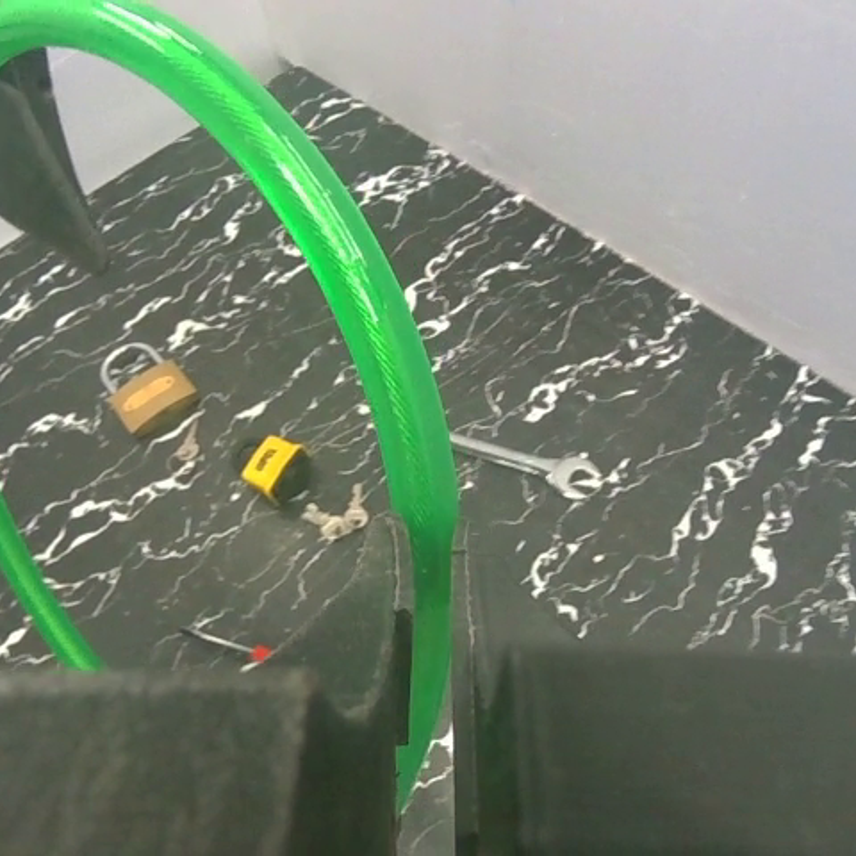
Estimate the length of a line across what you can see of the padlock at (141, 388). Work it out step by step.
Real size ≈ 6.6 cm
Endpoints: (114, 410), (174, 363)
Apparent size = √((174 - 114)² + (410 - 363)²) = 76 px
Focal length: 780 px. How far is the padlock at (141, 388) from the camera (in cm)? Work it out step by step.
Distance = focal length × real size / apparent size = 780 × 6.6 / 76 = 67.7 cm
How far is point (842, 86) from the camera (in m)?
0.497
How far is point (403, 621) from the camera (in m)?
0.096
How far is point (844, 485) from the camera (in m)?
0.600
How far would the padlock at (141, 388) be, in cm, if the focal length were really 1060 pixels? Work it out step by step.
Distance = focal length × real size / apparent size = 1060 × 6.6 / 76 = 92.1 cm
